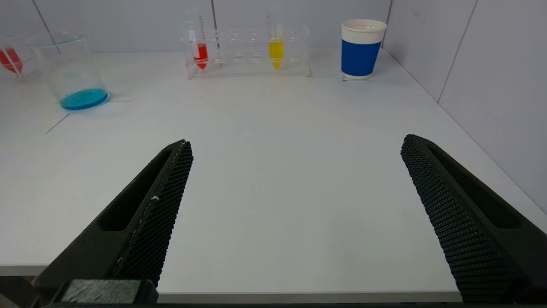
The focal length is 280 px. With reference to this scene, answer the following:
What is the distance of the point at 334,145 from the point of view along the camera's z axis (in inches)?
14.23

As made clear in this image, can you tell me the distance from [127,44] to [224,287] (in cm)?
67.8

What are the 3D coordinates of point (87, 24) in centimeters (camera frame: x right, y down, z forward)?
(-44.1, -31.2, 64.7)

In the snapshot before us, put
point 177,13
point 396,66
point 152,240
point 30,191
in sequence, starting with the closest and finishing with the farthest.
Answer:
1. point 152,240
2. point 30,191
3. point 396,66
4. point 177,13

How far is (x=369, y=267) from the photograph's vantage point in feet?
0.745

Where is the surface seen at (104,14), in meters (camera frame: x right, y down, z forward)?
(-0.394, -0.328, 0.633)

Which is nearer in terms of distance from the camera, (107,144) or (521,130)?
(521,130)

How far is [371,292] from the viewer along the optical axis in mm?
211

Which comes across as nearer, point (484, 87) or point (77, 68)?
point (484, 87)

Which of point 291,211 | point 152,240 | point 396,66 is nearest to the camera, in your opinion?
point 152,240

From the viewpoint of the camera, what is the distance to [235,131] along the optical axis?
392 millimetres

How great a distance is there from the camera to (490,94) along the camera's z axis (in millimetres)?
338

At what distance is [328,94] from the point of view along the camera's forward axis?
0.475 meters

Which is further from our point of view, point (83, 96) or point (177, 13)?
point (177, 13)

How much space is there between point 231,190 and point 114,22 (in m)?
0.589

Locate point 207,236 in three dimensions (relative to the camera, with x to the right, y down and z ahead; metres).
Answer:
(-0.062, 0.072, 0.255)

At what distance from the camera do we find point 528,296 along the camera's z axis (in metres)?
0.063

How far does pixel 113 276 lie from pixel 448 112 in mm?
475

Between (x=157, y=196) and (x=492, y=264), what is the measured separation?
0.097m

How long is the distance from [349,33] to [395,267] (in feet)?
1.276

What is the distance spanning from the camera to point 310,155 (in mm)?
346

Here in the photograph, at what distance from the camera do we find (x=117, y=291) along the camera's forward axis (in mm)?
60

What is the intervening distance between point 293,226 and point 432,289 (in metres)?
0.121
